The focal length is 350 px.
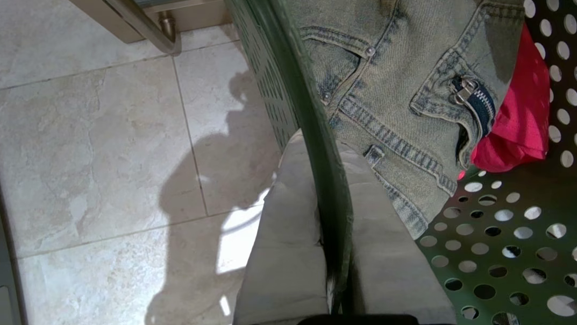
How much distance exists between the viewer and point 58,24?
2.505 feet

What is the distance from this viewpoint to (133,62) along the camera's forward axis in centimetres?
75.5

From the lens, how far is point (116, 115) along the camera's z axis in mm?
749

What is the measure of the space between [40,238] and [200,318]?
0.386m

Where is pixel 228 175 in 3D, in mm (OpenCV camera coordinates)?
(-128, 27, 735)

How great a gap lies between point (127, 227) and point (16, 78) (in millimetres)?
409

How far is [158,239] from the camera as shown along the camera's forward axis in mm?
736

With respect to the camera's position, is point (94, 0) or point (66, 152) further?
point (66, 152)

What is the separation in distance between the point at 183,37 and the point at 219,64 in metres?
0.101

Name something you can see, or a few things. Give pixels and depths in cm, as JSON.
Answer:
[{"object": "beige tiled floor", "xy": [108, 142], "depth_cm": 74.7}]

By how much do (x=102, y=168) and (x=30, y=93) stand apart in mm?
232

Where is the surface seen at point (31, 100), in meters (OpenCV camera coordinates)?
(-0.560, -0.134, 0.756)

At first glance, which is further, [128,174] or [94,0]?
[128,174]

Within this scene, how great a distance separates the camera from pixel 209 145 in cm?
73.9

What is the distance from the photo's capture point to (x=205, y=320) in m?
0.728

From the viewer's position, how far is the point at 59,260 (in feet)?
2.437

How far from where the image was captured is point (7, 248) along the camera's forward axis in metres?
0.731
